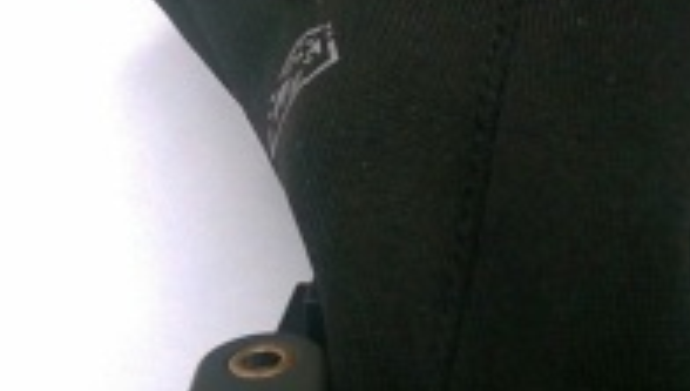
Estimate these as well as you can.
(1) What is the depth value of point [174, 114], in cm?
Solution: roughly 16.1 cm
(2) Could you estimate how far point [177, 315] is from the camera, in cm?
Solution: roughly 14.7 cm
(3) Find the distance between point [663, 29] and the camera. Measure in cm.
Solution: roughly 7.9 cm
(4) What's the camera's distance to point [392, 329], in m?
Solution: roughly 0.076 m
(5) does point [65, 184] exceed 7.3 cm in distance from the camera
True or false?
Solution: true
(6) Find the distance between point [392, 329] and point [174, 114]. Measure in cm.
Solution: roughly 9.8 cm
